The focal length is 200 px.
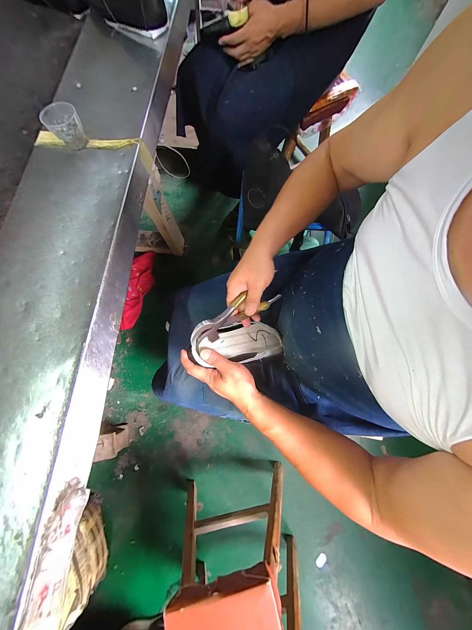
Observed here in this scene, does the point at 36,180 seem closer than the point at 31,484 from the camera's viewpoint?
No

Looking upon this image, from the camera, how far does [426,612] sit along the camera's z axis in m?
0.812

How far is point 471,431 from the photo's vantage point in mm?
155

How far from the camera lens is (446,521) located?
179mm

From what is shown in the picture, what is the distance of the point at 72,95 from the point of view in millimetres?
462

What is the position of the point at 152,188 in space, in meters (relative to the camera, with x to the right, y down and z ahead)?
(-0.293, -0.444, 0.707)

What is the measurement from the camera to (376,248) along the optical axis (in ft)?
0.812

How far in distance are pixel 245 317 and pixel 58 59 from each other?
0.874m

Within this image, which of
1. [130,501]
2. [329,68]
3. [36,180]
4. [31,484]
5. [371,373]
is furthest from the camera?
[130,501]

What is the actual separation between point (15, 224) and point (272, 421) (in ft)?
1.927

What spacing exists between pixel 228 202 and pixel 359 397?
1158mm

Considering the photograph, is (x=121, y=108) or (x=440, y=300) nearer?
(x=440, y=300)

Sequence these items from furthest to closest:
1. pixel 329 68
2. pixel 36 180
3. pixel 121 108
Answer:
pixel 329 68 > pixel 121 108 > pixel 36 180

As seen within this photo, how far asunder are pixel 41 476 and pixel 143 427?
2.397 feet

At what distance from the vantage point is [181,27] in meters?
0.570

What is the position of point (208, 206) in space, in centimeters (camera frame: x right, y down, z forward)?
(-16.8, -65.9, 122.6)

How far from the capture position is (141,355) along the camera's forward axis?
1033mm

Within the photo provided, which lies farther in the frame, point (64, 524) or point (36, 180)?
point (36, 180)

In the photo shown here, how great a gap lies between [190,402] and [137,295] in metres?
0.798

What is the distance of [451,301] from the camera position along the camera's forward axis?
0.171m

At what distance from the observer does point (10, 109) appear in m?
0.507

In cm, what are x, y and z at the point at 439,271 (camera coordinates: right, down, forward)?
(18.2, -3.9, 18.1)

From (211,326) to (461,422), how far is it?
29.3 cm
